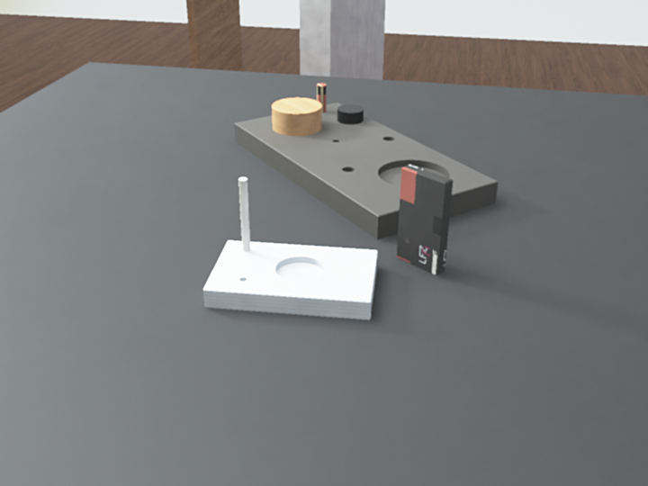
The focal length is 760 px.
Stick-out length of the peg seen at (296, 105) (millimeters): 18
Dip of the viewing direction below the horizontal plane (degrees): 29
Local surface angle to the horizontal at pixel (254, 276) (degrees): 0
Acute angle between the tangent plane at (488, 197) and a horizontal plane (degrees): 90
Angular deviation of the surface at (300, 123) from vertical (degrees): 0
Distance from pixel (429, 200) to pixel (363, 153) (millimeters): 142
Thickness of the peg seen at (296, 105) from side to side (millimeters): 38
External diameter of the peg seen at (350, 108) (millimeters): 21
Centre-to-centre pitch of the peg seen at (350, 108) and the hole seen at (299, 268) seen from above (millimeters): 226
